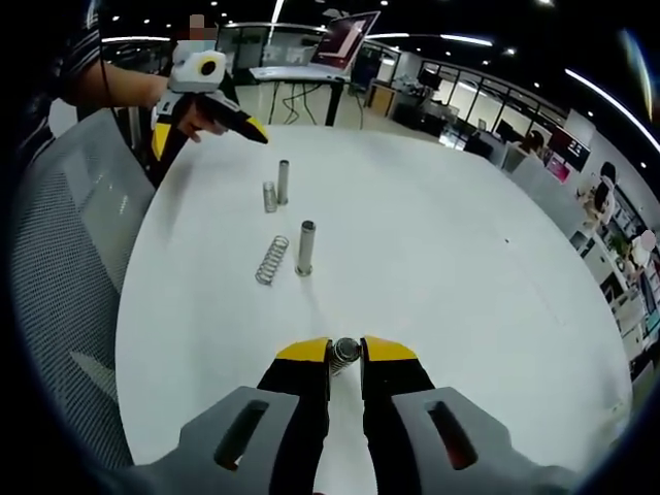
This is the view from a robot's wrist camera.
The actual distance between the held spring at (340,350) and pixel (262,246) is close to 14.3 cm.
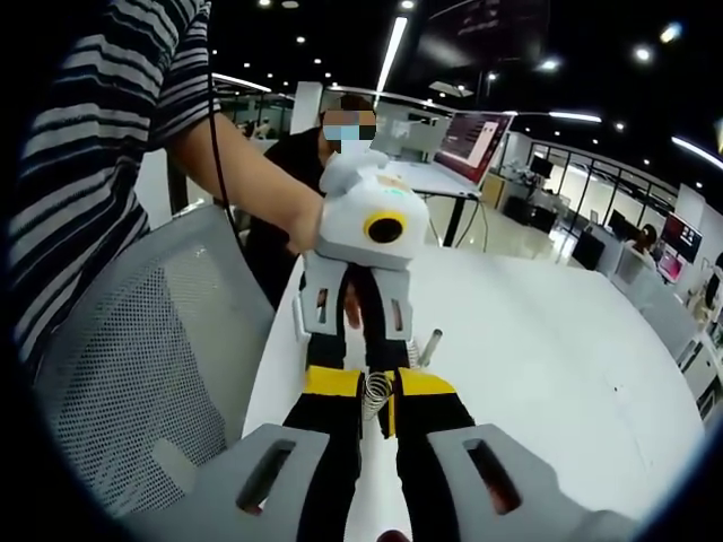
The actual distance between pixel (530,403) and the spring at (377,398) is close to 26.2 cm.
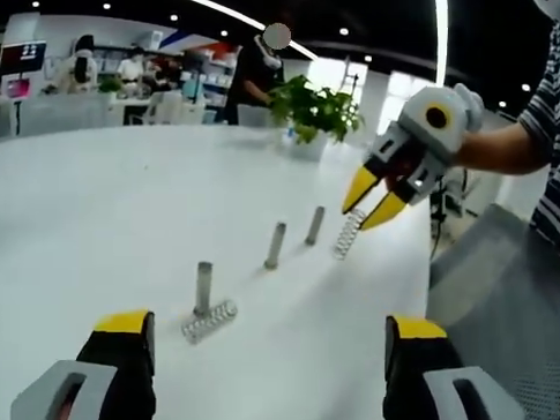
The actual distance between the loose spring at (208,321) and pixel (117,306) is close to 8.7 cm.
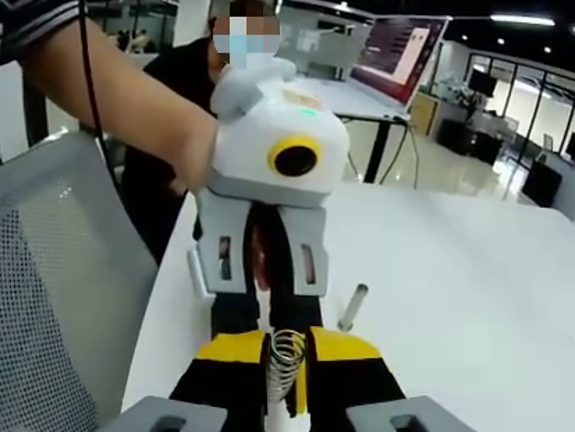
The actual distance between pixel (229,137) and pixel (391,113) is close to 51.4 cm.
